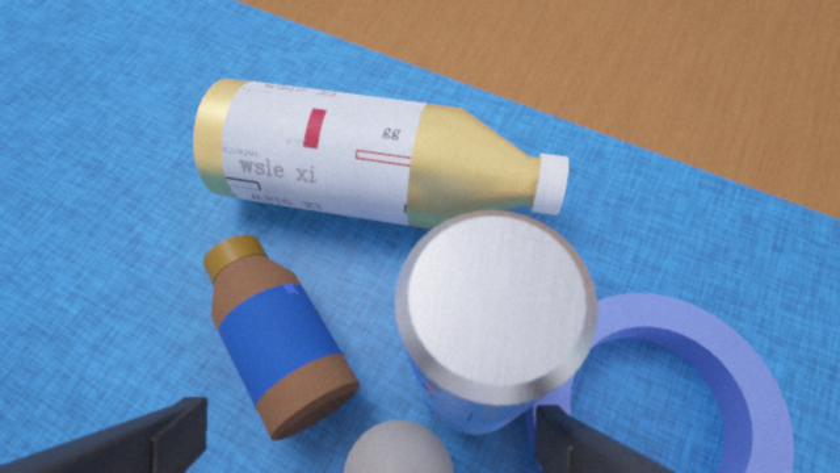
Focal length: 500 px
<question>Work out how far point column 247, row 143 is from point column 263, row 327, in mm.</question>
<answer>90</answer>
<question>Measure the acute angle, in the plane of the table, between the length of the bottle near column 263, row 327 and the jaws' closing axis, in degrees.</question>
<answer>55</answer>
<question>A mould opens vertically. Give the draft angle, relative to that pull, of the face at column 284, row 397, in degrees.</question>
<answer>75</answer>
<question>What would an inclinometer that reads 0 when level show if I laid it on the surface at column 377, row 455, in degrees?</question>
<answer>29</answer>
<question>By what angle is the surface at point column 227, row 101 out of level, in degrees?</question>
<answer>3</answer>
